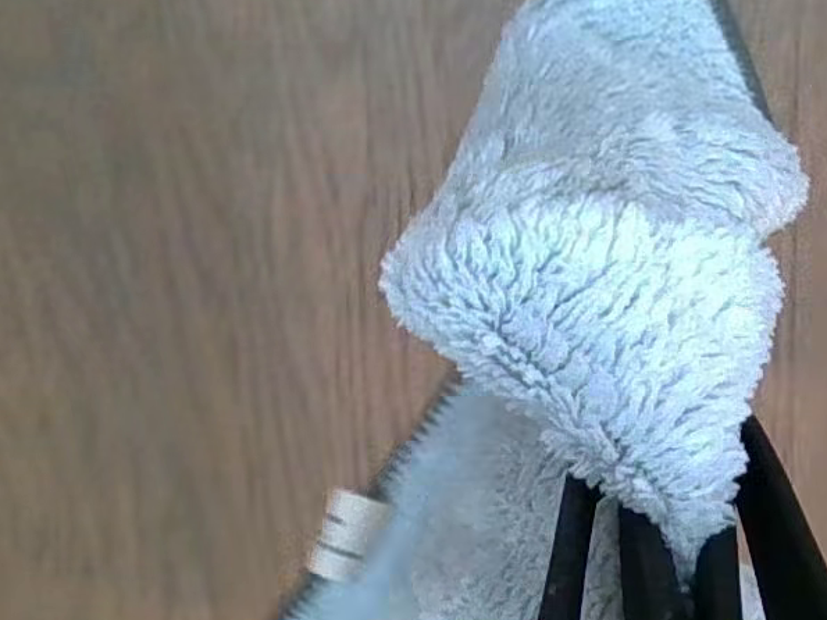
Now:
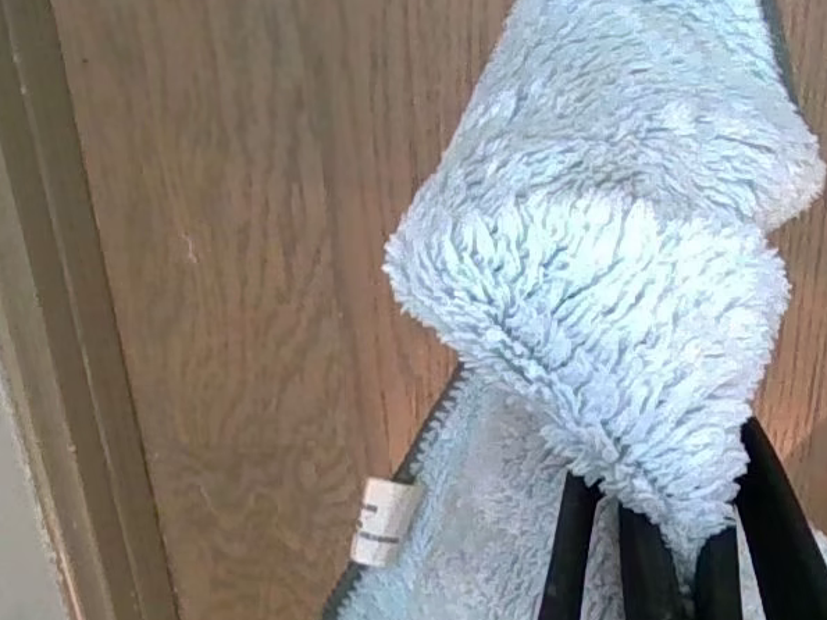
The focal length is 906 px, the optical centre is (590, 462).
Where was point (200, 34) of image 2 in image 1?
[54, 475]
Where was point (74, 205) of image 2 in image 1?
out of view
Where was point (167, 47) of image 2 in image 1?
[17, 492]
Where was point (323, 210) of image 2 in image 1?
out of view
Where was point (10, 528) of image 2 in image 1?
out of view
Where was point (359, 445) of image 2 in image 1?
out of view
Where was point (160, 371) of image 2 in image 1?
out of view
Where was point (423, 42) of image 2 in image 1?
[308, 461]
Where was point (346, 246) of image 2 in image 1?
out of view
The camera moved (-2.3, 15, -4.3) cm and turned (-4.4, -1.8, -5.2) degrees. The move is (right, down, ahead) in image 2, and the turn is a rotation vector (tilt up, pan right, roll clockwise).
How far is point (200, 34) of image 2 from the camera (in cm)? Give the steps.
In image 1: (54, 475)
Lens distortion: small
Without the rotation = (54, 475) rotated by (4.4, 1.8, 5.2) degrees = (94, 359)
Parallax in y = 359 - 34 = 325 px
Pixels from centre = 359 - 462 = -103 px
Depth = (focal length * move down - pixels from centre * move ahead) / parallax = (906 * 15 - (-103) * (-4.3)) / 325 = (13590 - 442.9) / 325 = 13147.1 / 325 = 40.5 cm
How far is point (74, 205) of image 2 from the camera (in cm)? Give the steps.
In image 1: out of view, so can't triangulate
Estimated depth ≈ 42.2 cm
